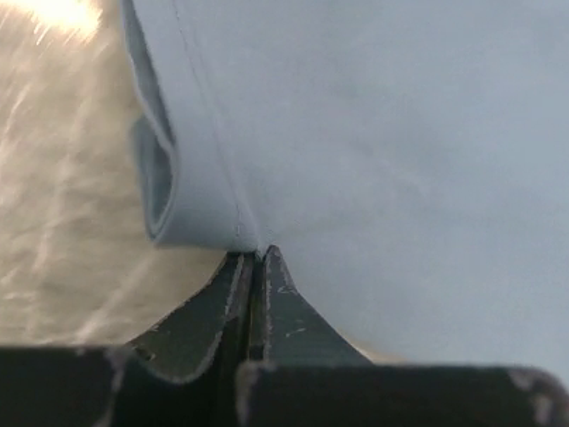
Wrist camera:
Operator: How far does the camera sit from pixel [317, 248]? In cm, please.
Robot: Pixel [317, 248] sits about 26.1 centimeters away.
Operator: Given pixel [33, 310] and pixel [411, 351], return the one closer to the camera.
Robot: Pretty sure it's pixel [33, 310].
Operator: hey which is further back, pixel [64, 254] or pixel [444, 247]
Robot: pixel [444, 247]
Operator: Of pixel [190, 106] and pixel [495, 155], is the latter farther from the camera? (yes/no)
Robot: yes
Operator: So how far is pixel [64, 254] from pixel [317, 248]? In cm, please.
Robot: Close to 11.2 centimeters.
